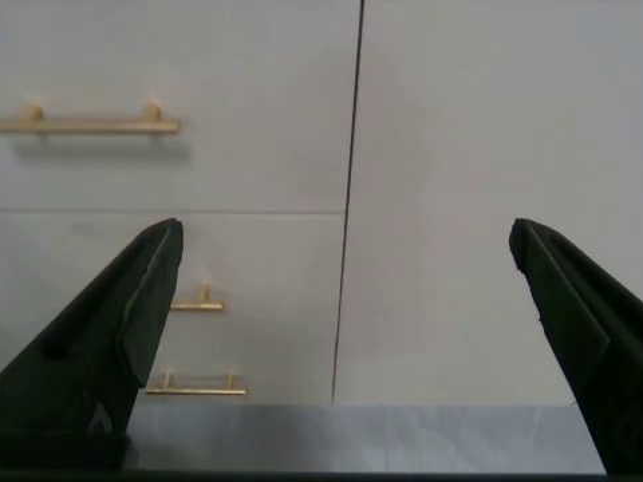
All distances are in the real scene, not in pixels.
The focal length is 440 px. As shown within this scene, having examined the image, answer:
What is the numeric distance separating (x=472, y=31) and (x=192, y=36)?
18.8cm

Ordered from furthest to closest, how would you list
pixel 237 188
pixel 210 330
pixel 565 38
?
pixel 210 330 → pixel 237 188 → pixel 565 38

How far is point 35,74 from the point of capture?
30.9cm

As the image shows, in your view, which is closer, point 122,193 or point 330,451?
point 122,193

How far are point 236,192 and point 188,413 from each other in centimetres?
59.5

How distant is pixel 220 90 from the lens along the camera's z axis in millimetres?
325

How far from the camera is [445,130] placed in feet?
1.167

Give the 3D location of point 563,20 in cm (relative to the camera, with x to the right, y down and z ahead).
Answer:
(15.8, -14.4, 28.3)

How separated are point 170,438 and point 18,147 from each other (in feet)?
2.061

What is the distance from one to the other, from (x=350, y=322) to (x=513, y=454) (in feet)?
1.523

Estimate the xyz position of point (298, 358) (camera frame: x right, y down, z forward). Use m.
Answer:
(-0.037, 0.182, 0.675)

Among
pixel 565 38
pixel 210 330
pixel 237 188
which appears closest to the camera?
pixel 565 38

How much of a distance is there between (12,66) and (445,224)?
0.388m

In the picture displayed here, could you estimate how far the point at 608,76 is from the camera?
0.315 metres

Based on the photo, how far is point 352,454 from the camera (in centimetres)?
78.4

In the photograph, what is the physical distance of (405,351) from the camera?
25.85 inches

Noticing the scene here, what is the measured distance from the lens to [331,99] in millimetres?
334

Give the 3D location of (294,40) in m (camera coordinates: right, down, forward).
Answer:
(-0.019, -0.138, 0.297)

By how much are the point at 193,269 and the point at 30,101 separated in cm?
22.7

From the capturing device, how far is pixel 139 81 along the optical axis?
1.038ft

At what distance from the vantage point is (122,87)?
32.0 cm

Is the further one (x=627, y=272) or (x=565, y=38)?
(x=627, y=272)

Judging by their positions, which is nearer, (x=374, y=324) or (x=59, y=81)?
(x=59, y=81)
